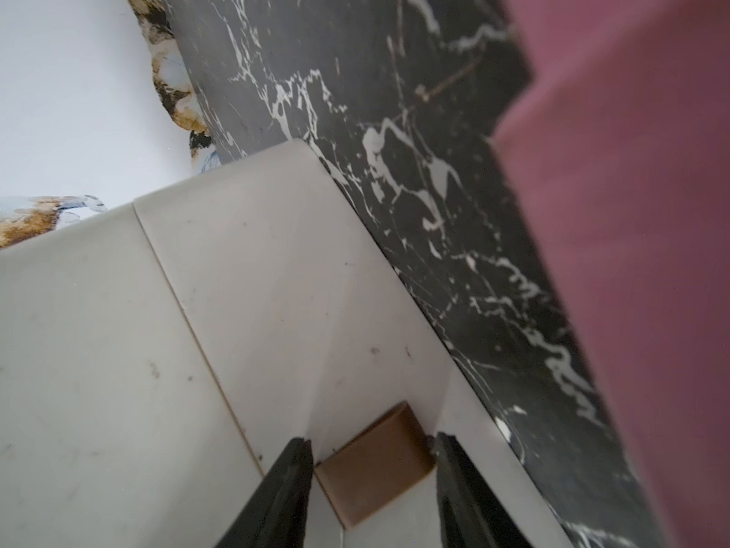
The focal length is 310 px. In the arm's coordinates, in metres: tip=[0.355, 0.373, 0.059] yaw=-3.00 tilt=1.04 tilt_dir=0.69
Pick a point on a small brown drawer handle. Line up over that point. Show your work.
Small brown drawer handle: at (374, 467)
Where the gripper would land: (478, 369)
Error right in the picture ≈ 0.003 m
Error up in the picture ≈ -0.008 m
Picture right, in the arm's axes = (cos(yaw), sin(yaw)) = (cos(-3.00), sin(-3.00)) = (-0.990, -0.141)
Picture up, in the arm's axes = (-sin(yaw), cos(yaw)) = (0.141, -0.990)
Move = error right * picture right + error up * picture up = 0.003 * (-0.990, -0.141) + (-0.008) * (0.141, -0.990) = (-0.004, 0.007) m
Target = tip + move = (0.355, 0.373) + (-0.004, 0.007) = (0.351, 0.380) m
Distance to move = sqrt((-0.004)^2 + 0.007^2) = 0.008 m
Lined up already (within 0.02 m)? 0.008 < 0.02, so yes
